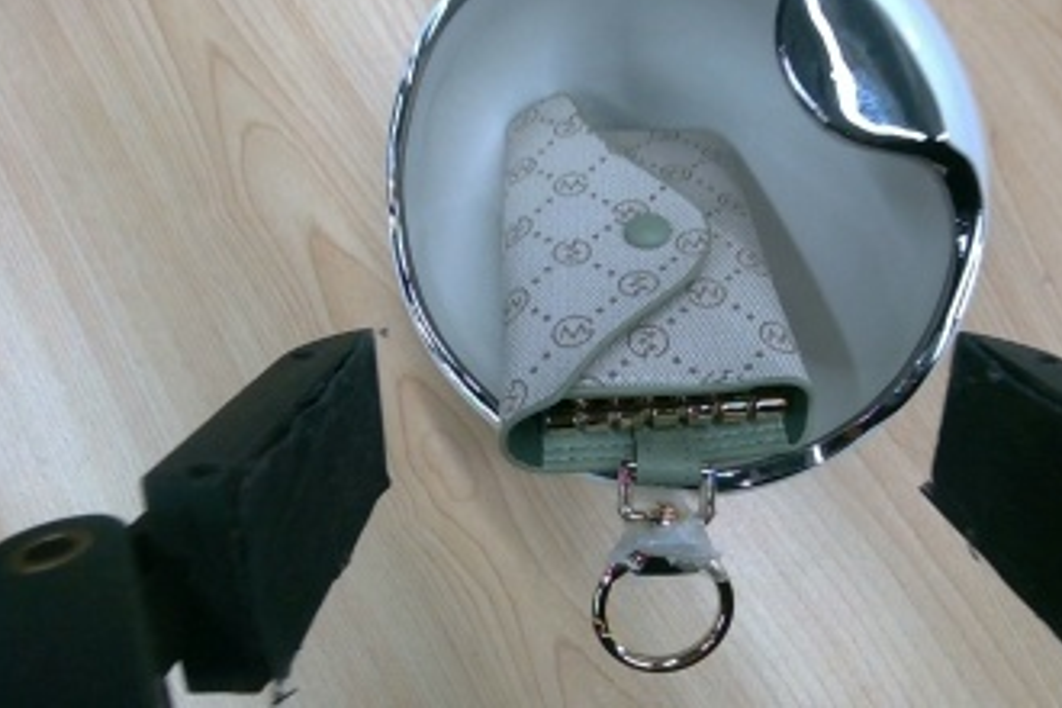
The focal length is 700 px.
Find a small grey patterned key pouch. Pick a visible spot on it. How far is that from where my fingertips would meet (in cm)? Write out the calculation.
Where the fingertips would meet: at (652, 362), depth ≈ 11.2 cm
Small grey patterned key pouch: at (658, 374), depth ≈ 13.6 cm
Ahead = object depth − fingertip depth = 13.6 − 11.2 = 2.4 cm
Right of the fingertips ≈ 0.3 cm
Down from the fingertips ≈ 0.4 cm
Total distance = √(ahead² + right² + down²) = √(2.4² + 0.3² + 0.4²) = 2.5 cm
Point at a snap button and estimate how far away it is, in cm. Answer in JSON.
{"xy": [648, 233], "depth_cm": 15.6}
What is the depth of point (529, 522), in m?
0.22
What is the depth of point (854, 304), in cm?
15.4
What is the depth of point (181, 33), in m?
0.23
